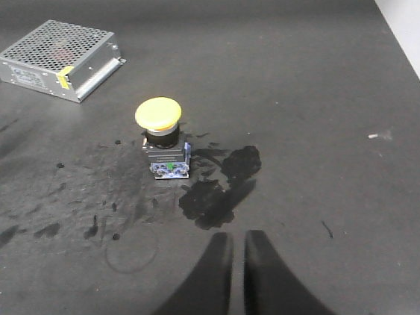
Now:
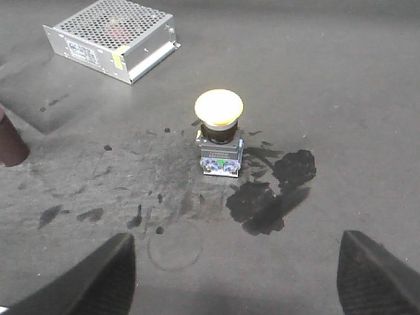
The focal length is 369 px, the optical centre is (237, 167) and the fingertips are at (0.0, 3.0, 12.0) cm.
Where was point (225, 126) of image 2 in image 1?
[166, 131]
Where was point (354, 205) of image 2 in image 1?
[297, 190]
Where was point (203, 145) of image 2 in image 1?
[149, 151]
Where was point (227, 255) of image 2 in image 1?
[182, 251]
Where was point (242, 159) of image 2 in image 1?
[190, 161]
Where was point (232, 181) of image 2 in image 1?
[183, 182]
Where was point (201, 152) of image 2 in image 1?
[149, 158]
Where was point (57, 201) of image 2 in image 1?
[14, 222]
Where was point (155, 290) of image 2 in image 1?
[115, 293]
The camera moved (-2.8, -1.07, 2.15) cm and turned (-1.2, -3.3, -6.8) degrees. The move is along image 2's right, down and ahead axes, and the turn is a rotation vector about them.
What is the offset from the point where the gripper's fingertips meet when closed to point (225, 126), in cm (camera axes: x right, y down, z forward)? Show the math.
Match in image 1: (166, 131)
Lens distortion: small
Corrected for the turn = (166, 131) rotated by (1.2, 3.3, 6.8) degrees = (193, 117)
Parallax in x = 193 − 225 = -32 px
Pixels from centre = 193 − 237 = -44 px
Depth = (focal length × move right − pixels from centre × move ahead) / parallax = (369 × (-2.8) − (-44) × 2.15) / (-32) = (-1033.2 − (-94.6)) / (-32) = -938.6 / (-32) = 29.3 cm
Right of the camera = (x − centre x) × depth / focal length = (225 − 237) × 29.3 / 369 = -1.0 cm
Down from the camera = (y − centre y) × depth / focal length = (126 − 167) × 29.3 / 369 = -3.3 cm
From the fingertips = (right, down, depth) − fingertips = (-1.0, -3.3, 29.3) − (0.0, 3.0, 12.0) = (-1.0, -6.3, 17.3) cm
Between the fingers? no
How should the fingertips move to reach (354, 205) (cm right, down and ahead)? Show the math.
Match in image 1: (297, 190)
Lens distortion: small
Corrected for the turn = (297, 190) rotated by (1.2, 3.3, 6.8) degrees = (316, 191)
Parallax in x = 316 − 354 = -38 px
Pixels from centre = 316 − 237 = 79 px
Depth = (focal length × move right − pixels from centre × move ahead) / parallax = (369 × (-2.8) − 79 × 2.15) / (-38) = (-1033.2 − 169.85) / (-38) = -1203.05 / (-38) = 31.7 cm
Right of the camera = (x − centre x) × depth / focal length = (354 − 237) × 31.7 / 369 = 10.1 cm
Down from the camera = (y − centre y) × depth / focal length = (205 − 167) × 31.7 / 369 = 3.3 cm
From the fingertips = (right, down, depth) − fingertips = (10.1, 3.3, 31.7) − (0.0, 3.0, 12.0) = (10.1, 0.3, 19.7) cm
Between the fingers? no
